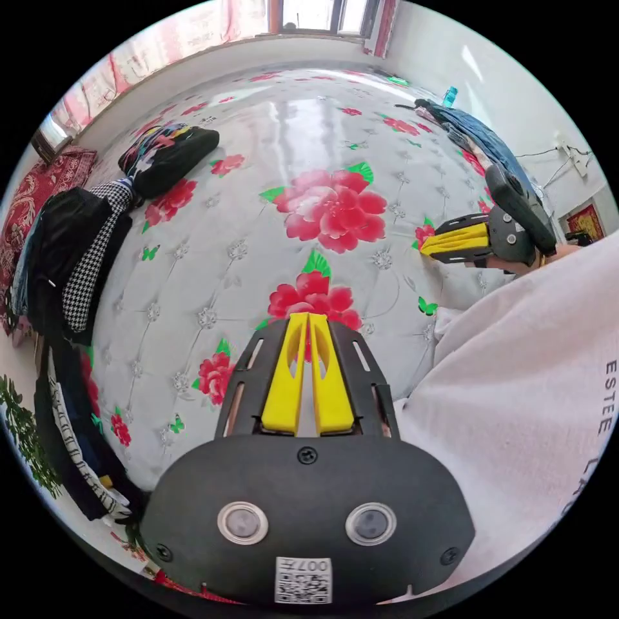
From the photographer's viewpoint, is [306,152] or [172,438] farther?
[306,152]

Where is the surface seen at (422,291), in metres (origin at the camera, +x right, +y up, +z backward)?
(0.204, 0.042, -0.298)

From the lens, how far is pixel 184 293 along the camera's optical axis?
293 millimetres

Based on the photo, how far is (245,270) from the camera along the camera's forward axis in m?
0.30

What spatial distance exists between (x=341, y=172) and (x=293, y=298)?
0.32 metres

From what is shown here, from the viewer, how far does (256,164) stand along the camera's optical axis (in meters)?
0.34

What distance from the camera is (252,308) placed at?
11.48 inches

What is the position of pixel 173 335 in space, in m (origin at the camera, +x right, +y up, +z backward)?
(-0.258, -0.040, -0.281)

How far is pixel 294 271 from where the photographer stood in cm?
30.1

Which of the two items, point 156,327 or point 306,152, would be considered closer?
point 156,327

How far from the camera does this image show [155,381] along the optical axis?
10.41 inches

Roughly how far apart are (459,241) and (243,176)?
0.46m

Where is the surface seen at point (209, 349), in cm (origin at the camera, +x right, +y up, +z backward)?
(-17.5, -5.9, -28.0)

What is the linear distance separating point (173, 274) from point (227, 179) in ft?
0.84

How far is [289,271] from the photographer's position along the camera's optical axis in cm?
30.1

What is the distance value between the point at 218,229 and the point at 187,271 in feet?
0.34

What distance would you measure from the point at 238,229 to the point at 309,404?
1.105ft

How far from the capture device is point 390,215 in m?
0.32

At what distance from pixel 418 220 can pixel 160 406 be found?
0.66 metres

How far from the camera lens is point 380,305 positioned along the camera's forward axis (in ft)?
0.97
